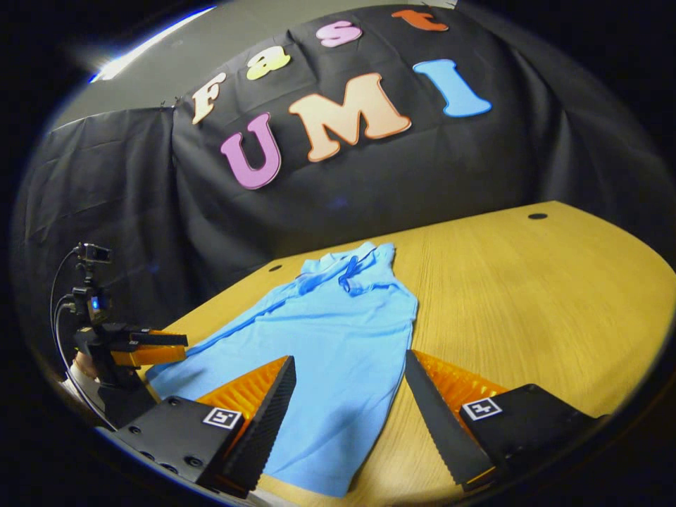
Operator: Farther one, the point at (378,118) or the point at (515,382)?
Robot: point at (378,118)
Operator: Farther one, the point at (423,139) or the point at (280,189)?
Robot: point at (280,189)
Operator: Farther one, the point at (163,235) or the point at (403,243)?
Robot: point at (163,235)
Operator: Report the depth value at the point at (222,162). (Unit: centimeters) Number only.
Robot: 79.4
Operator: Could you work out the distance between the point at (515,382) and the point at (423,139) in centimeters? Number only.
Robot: 70.5
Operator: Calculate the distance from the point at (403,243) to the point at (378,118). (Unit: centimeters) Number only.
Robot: 45.9
